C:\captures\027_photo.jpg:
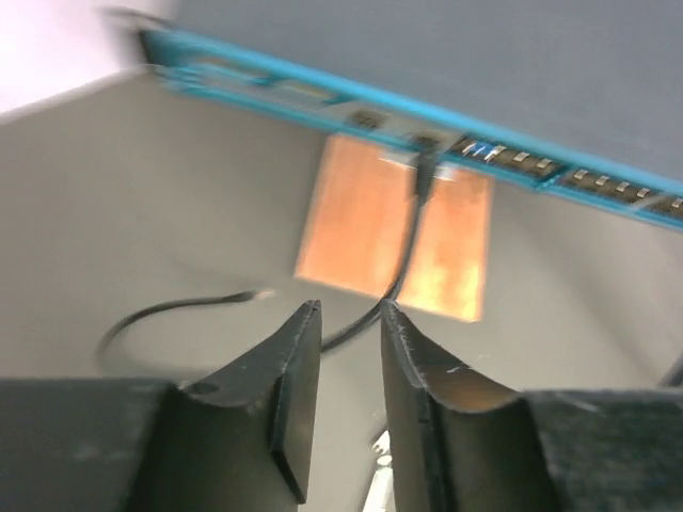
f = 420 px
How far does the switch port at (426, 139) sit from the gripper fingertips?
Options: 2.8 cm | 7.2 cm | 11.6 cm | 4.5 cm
11.6 cm
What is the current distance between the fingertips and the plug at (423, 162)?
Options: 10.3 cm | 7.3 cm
10.3 cm
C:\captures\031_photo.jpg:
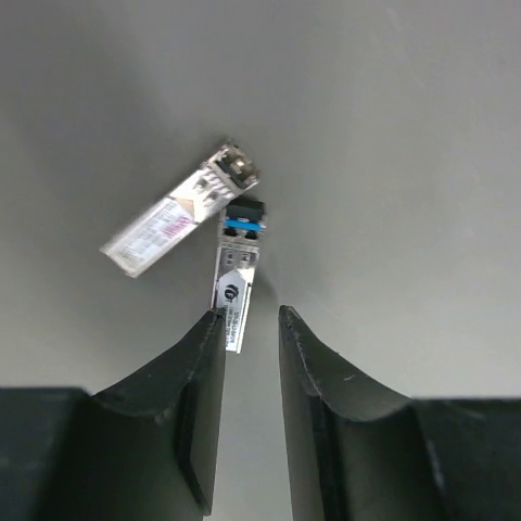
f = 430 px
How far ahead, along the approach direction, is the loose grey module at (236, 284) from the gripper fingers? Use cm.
0.6 cm.
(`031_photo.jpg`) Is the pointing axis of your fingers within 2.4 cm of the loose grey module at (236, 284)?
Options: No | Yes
Yes
